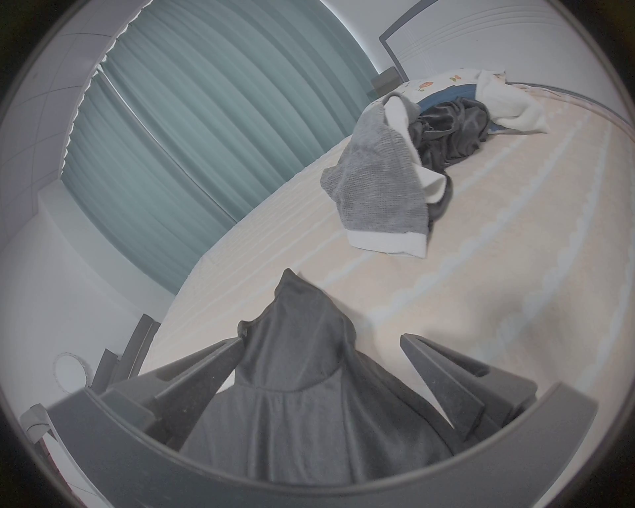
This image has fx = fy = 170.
1. Judging by depth only, is the spot at pixel <169, 245> nearer to the viewer than the spot at pixel <317, 114>?
[A] No
[B] Yes
A
2. Compared to the spot at pixel <474, 262>, how much farther from the lens is the spot at pixel <259, 309>?
[A] 21.8 centimetres
[B] 15.2 centimetres
B
3. Please report the distance between the lens and the spot at pixel <284, 409>.
[A] 12.8 centimetres
[B] 22.4 centimetres
A
